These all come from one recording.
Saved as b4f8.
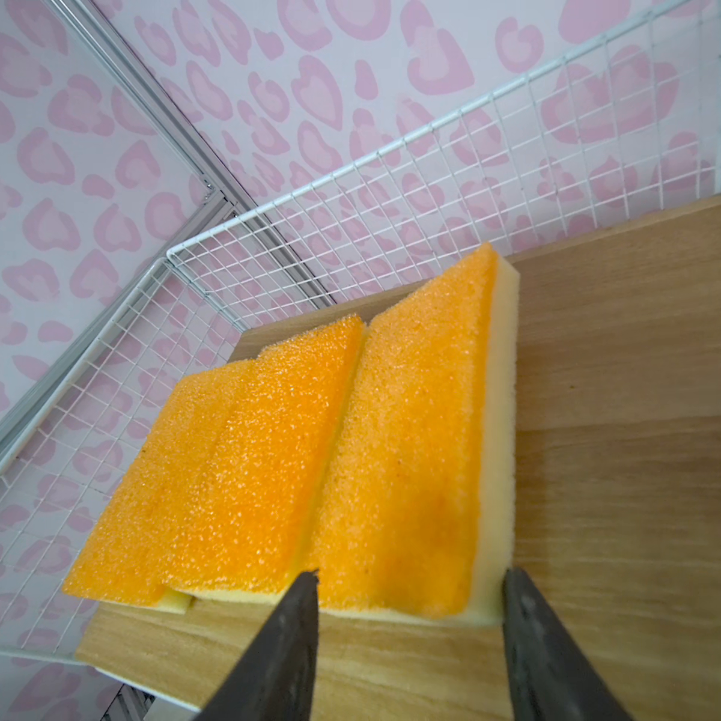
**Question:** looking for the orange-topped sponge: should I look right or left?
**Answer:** Left.

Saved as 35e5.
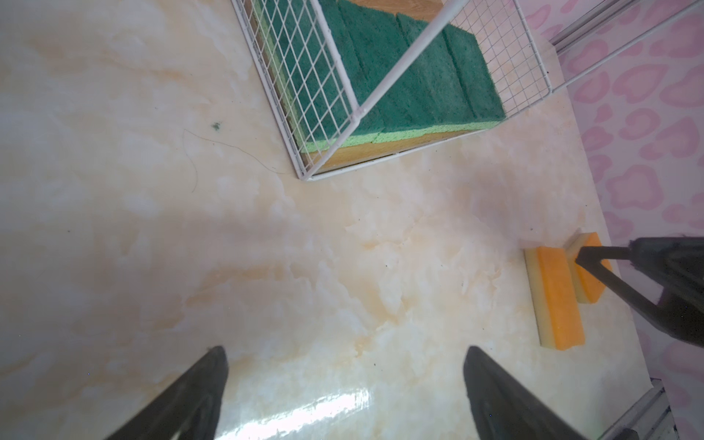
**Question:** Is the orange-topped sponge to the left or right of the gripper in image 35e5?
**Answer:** Right.

